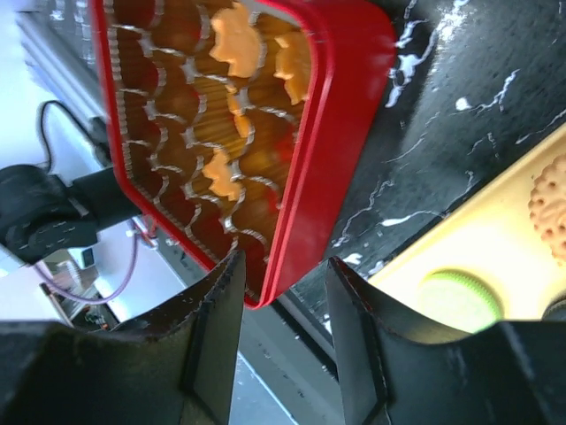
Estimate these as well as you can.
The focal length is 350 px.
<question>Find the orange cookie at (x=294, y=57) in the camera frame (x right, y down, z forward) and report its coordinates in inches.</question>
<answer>[0.1, -2.9, 6.3]</answer>
